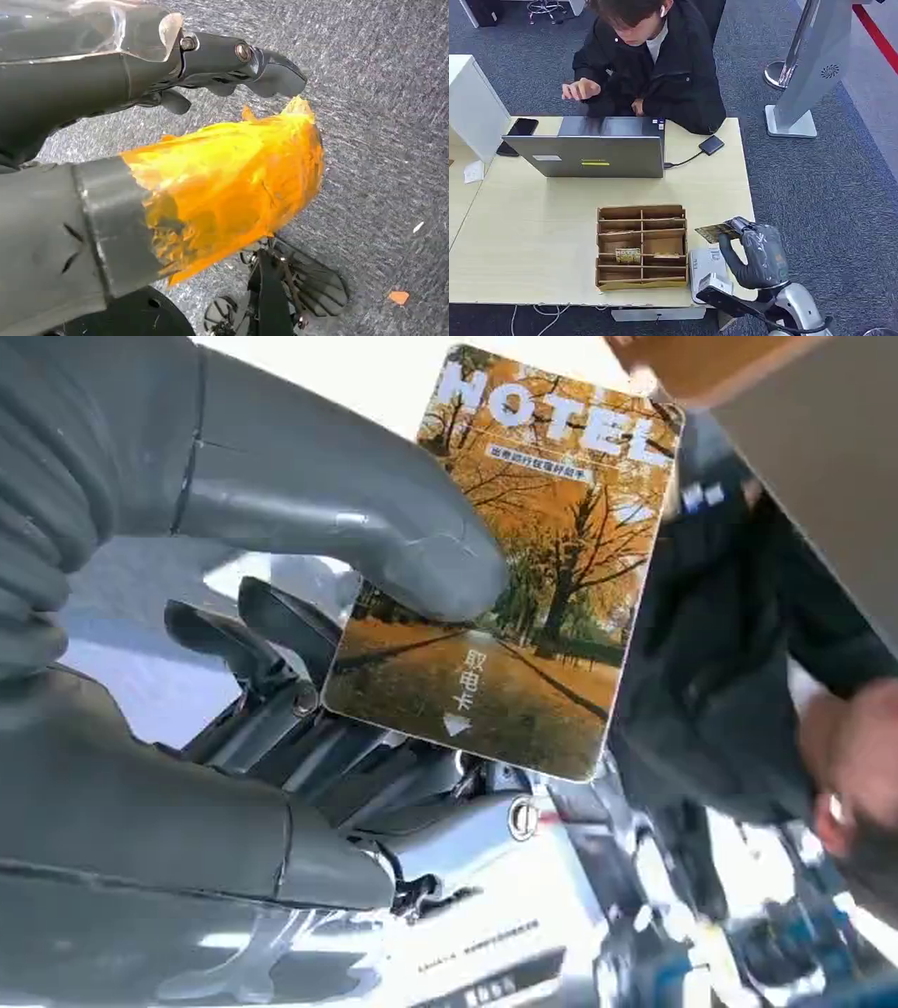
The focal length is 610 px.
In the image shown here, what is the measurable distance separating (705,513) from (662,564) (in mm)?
76

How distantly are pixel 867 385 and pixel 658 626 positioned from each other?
311 mm

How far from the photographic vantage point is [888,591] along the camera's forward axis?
0.273 meters

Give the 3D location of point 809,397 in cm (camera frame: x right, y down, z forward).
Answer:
(20.2, -15.5, 32.7)

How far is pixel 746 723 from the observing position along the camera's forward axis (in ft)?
1.914

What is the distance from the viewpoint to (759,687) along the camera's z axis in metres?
0.574

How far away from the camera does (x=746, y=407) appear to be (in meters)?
0.343

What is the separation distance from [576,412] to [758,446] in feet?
0.863

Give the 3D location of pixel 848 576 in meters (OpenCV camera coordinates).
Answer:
(0.195, -0.046, 0.284)

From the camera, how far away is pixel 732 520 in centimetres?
64.0

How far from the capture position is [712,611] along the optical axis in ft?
1.952

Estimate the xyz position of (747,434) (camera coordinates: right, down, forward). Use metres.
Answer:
(0.170, -0.136, 0.336)

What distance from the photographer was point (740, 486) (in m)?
0.634

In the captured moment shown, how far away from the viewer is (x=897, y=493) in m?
0.287

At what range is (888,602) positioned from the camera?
271 millimetres
